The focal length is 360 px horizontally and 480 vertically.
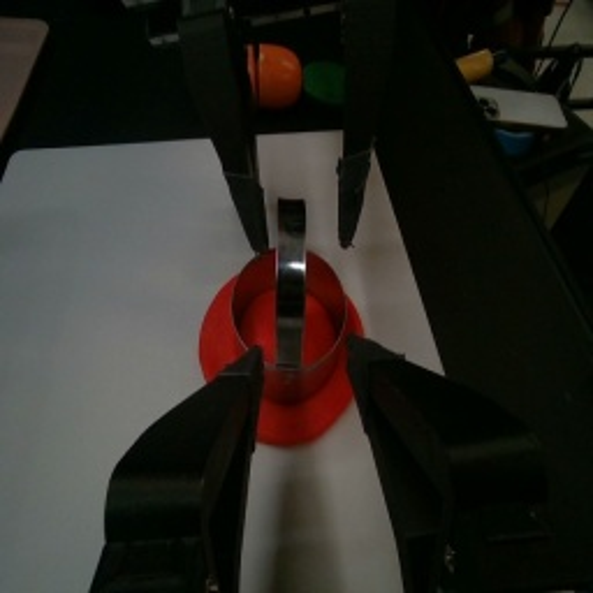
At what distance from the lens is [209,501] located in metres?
0.074

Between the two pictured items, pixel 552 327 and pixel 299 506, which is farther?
pixel 552 327

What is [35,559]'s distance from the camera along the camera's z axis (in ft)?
0.538

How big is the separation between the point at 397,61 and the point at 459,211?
168 millimetres

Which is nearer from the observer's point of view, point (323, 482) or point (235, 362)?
point (235, 362)

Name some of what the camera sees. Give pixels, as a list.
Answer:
- cutter (293, 297)
- dough (221, 339)

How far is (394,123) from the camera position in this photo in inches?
12.81

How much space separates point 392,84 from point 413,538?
33.3 centimetres

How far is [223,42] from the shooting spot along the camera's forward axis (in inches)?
5.87

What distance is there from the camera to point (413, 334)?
0.225 metres

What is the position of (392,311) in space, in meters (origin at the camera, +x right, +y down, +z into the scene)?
(0.062, 0.007, 0.232)

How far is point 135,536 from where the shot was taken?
6.9cm

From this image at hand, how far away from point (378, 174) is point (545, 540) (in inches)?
9.92

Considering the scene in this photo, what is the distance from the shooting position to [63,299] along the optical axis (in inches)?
9.01

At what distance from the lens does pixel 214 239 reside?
0.257 meters

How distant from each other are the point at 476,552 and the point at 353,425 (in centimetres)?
13.3

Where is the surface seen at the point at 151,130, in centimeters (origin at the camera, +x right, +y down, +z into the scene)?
(-12.6, -10.8, 31.2)

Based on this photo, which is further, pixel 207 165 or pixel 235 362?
pixel 207 165
